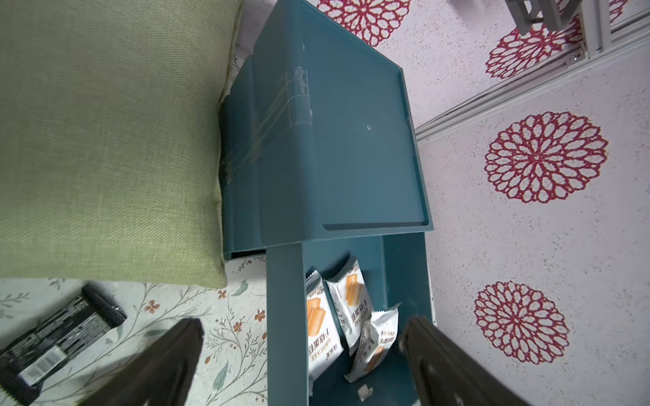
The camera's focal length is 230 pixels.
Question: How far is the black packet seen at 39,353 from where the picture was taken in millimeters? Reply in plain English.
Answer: Roughly 206 mm.

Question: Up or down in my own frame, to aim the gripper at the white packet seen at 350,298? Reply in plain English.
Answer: It's down in the gripper's frame.

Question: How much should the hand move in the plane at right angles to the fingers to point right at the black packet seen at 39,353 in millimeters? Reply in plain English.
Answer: It needs 246 mm left and 121 mm down.

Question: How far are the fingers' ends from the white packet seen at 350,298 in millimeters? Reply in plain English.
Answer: It's 163 mm.

